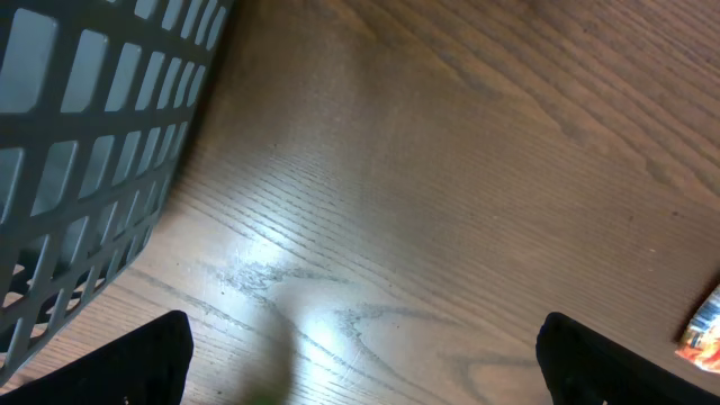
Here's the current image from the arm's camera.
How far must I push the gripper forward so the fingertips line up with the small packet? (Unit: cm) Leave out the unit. 17.1
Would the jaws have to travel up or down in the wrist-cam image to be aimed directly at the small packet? down
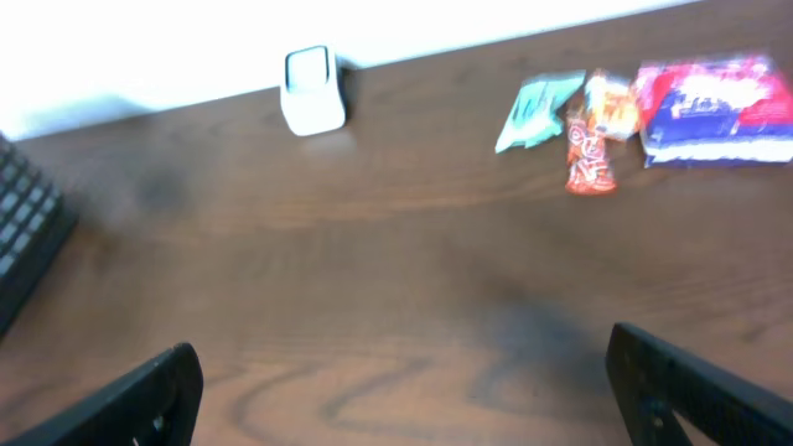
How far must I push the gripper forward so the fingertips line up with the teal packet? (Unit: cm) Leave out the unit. 41.6
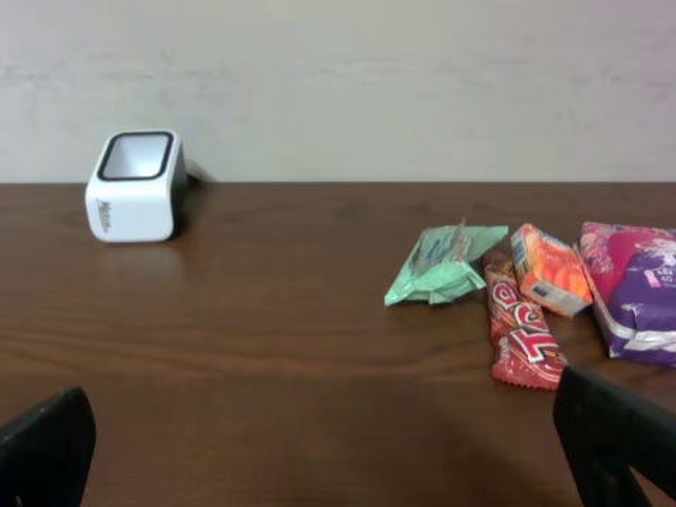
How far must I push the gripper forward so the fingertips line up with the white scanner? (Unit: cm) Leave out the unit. 37.5
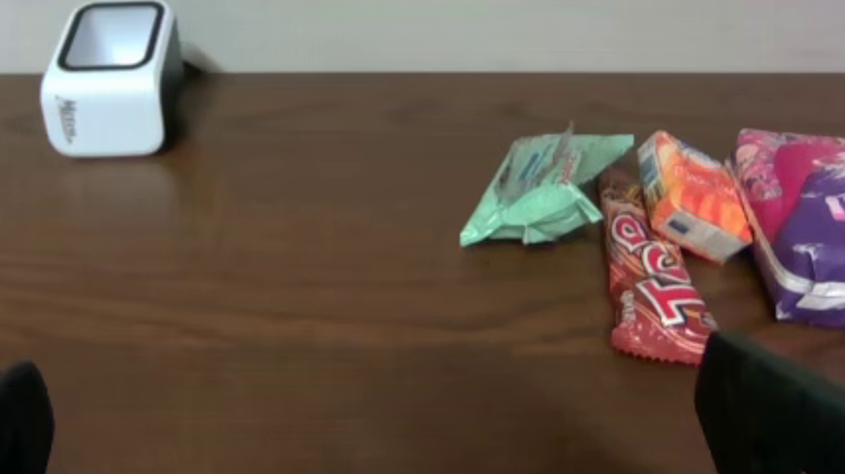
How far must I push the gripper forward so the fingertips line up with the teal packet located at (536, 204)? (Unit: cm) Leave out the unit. 25.6
